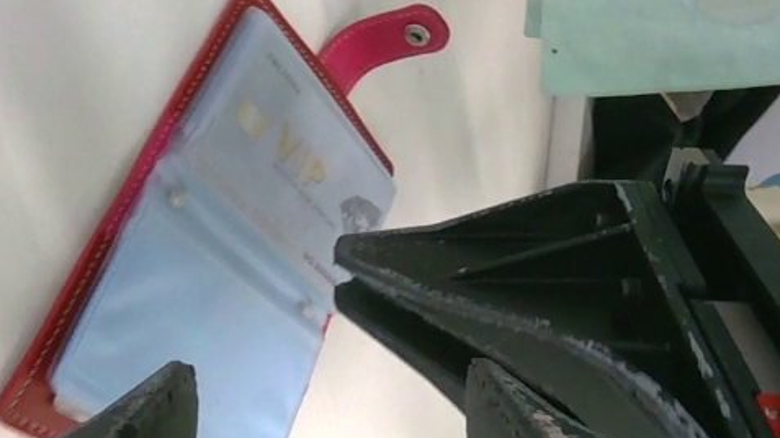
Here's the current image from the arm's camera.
how far the card holder at (170, 178) from gripper fingers
(Unit: centimeters) Answer in JSON. Answer: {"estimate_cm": 9.2}
